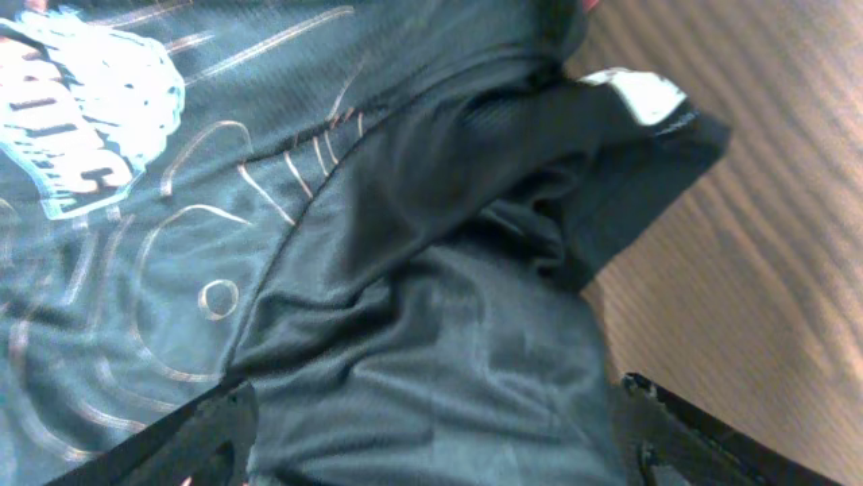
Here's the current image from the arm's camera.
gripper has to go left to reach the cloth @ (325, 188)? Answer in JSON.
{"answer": true}
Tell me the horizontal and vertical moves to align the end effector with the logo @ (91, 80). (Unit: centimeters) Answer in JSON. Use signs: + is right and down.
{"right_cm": -10.9, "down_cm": -5.8}
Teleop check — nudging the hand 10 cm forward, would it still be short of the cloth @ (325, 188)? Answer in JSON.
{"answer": false}
